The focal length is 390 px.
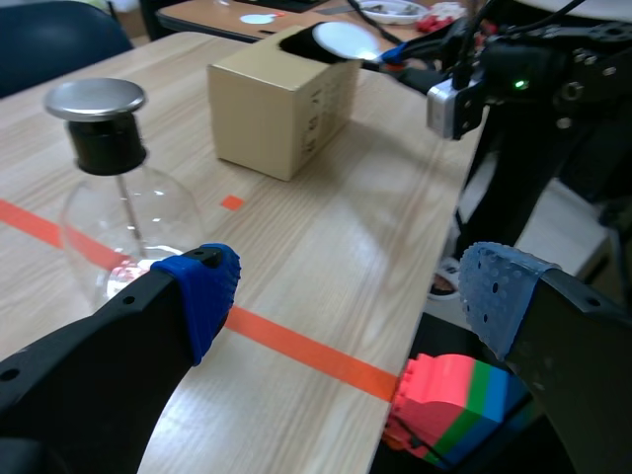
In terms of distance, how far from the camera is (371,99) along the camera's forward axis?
584 millimetres

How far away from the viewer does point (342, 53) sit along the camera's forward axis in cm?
40.3

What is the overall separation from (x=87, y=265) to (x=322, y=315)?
16.6 cm

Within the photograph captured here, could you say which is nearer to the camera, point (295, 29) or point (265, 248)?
point (265, 248)

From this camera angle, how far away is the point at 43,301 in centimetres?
29.2

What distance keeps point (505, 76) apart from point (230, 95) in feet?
0.828

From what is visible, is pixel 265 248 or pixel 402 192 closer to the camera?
pixel 265 248

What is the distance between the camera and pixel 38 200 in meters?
0.373

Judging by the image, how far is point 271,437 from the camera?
0.234m

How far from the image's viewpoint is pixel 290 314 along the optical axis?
299 millimetres

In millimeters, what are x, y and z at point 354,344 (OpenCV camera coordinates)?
(26, 73, 284)

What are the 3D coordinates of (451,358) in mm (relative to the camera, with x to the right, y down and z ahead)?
(81, 70, 237)

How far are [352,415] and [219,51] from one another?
0.661m

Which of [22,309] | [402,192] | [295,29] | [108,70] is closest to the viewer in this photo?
[22,309]

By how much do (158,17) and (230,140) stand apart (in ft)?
1.947

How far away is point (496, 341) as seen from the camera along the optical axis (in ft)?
0.351

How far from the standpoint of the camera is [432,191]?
427 mm

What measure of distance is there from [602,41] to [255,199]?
12.59 inches

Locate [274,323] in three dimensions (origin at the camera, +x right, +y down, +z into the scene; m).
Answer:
(-0.034, 0.059, 0.292)

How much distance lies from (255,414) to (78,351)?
0.196 m

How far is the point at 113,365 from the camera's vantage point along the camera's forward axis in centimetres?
7.7

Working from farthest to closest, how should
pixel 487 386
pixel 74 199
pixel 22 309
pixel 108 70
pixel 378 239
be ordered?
pixel 108 70 → pixel 378 239 → pixel 22 309 → pixel 74 199 → pixel 487 386

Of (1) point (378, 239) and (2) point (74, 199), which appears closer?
(2) point (74, 199)
